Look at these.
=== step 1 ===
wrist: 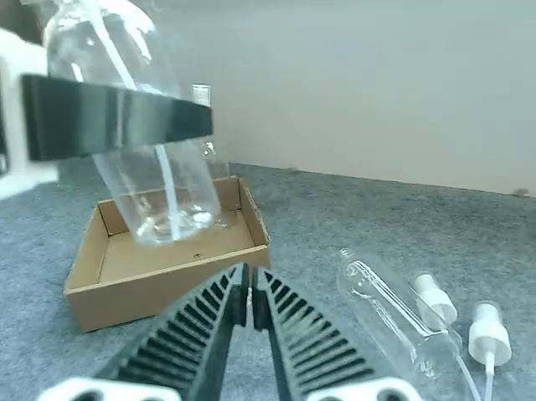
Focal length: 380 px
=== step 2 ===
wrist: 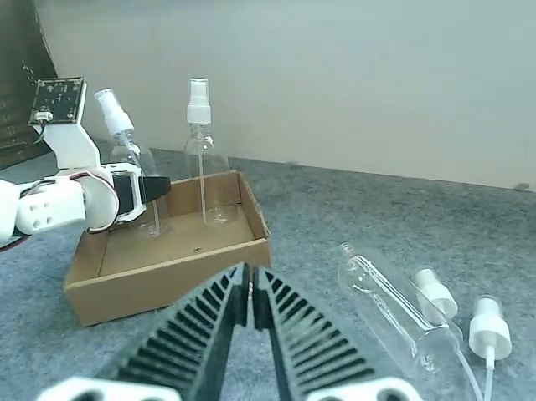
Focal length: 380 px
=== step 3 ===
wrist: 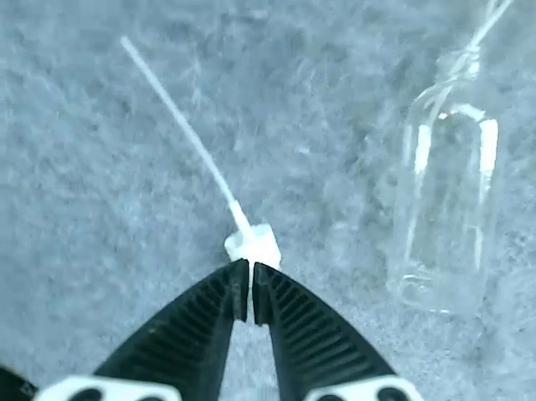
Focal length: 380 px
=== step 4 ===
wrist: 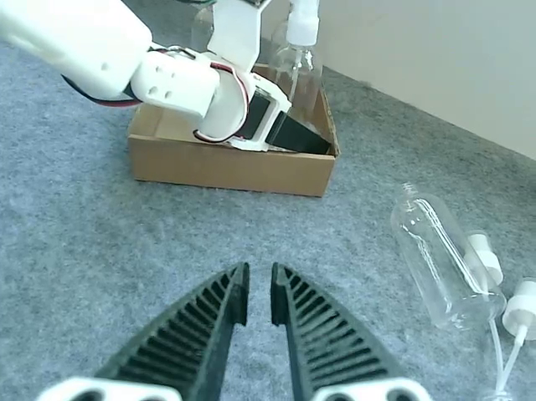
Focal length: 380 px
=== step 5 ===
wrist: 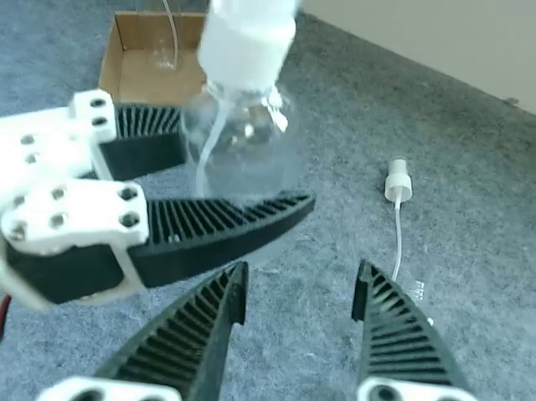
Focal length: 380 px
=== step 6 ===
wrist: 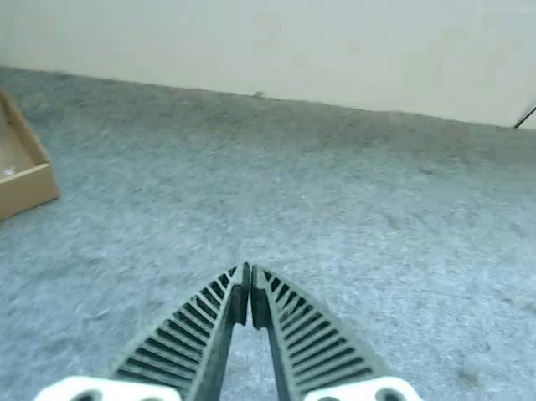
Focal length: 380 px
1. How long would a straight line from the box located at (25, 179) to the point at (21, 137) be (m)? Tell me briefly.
The distance is about 0.099 metres.
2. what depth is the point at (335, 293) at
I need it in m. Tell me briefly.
Close to 0.331 metres.
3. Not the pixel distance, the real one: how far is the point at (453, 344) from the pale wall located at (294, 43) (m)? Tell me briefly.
Close to 0.383 metres.
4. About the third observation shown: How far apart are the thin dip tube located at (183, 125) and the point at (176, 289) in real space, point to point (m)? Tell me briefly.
Looks like 0.080 metres.
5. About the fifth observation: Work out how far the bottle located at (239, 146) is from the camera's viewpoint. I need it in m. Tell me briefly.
That's 0.125 metres.
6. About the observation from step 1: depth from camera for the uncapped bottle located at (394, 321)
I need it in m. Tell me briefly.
0.270 metres, roughly.
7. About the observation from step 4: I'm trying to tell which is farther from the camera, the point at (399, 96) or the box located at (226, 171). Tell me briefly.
That's the point at (399, 96).
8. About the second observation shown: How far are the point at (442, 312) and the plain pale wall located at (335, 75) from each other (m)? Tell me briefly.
About 0.289 metres apart.
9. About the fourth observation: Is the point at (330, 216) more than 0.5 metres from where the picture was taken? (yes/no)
No.
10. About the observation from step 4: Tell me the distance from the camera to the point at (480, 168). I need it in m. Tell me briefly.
Roughly 0.372 metres.
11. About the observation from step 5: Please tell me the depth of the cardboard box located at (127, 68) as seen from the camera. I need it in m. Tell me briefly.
Around 0.392 metres.
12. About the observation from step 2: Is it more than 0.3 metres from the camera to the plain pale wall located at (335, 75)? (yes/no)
Yes.
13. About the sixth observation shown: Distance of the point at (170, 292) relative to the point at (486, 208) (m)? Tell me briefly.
My estimate is 0.358 metres.
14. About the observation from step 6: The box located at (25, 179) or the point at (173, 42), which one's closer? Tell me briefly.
The box located at (25, 179) is in front.
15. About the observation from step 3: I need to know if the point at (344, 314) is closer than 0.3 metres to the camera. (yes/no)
Yes.
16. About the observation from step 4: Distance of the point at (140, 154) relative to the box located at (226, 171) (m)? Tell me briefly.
Estimated: 0.062 metres.
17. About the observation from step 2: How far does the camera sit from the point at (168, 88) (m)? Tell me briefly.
Its depth is about 0.556 metres.
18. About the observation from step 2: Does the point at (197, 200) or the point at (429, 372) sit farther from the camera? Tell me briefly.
I think the point at (197, 200).
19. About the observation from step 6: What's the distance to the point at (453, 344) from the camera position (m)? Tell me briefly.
The point at (453, 344) sits about 0.312 metres away.
